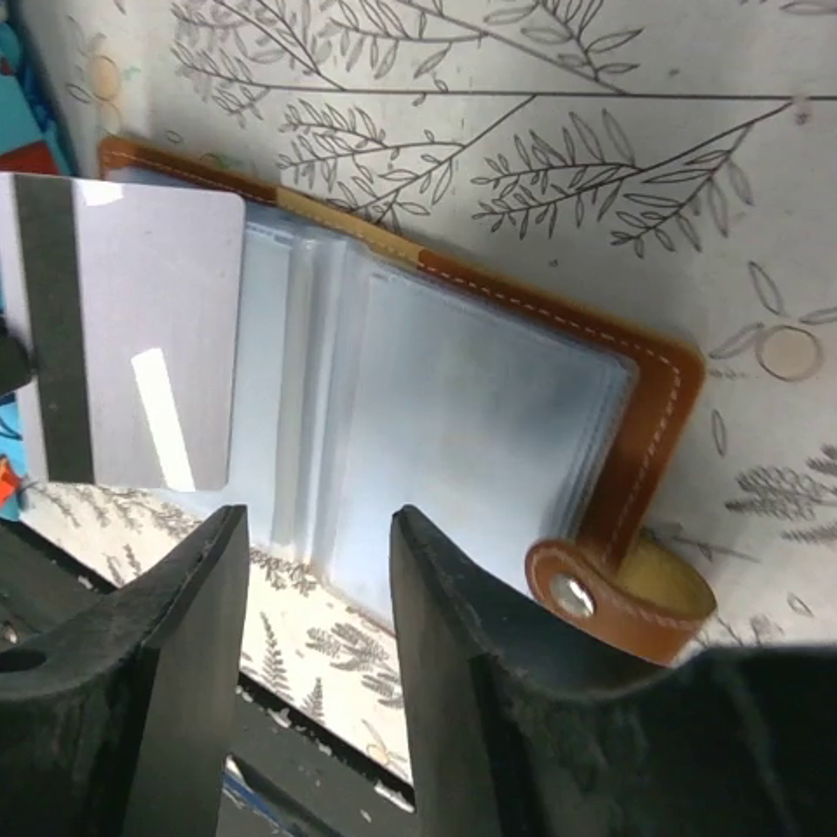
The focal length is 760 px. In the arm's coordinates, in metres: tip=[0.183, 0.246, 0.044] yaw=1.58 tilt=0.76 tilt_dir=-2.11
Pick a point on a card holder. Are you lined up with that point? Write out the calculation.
Card holder: at (499, 419)
Where the gripper would land if lowered straight down: (403, 456)
Gap right in the picture ≈ 0.021 m
Gap up in the picture ≈ 0.017 m
Picture right, in the arm's axes = (cos(yaw), sin(yaw)) = (cos(1.58), sin(1.58)) = (-0.009, 1.000)
Picture up, in the arm's axes = (-sin(yaw), cos(yaw)) = (-1.000, -0.009)
Move = gap right × picture right + gap up × picture up = 0.021 × (-0.009, 1.000) + 0.017 × (-1.000, -0.009) = (-0.017, 0.021) m
Goal = tip + move = (0.183, 0.246) + (-0.017, 0.021) = (0.166, 0.267) m
Length of the move = √((-0.017)² + 0.021²) = 0.027 m
Lined up (within 0.02 m)? 0.027 ≥ 0.02, so no
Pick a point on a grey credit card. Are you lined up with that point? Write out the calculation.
Grey credit card: at (142, 349)
Where the gripper would land if lowered straight down: (403, 456)
Gap right in the picture ≈ -0.063 m
Gap up in the picture ≈ 0.017 m
Picture right, in the arm's axes = (cos(yaw), sin(yaw)) = (cos(1.58), sin(1.58)) = (-0.009, 1.000)
Picture up, in the arm's axes = (-sin(yaw), cos(yaw)) = (-1.000, -0.009)
Move = gap right × picture right + gap up × picture up = -0.063 × (-0.009, 1.000) + 0.017 × (-1.000, -0.009) = (-0.016, -0.063) m
Goal = tip + move = (0.183, 0.246) + (-0.016, -0.063) = (0.167, 0.183) m
Length of the move = √((-0.016)² + (-0.063)²) = 0.065 m
Lined up (within 0.02 m)? 0.065 ≥ 0.02, so no
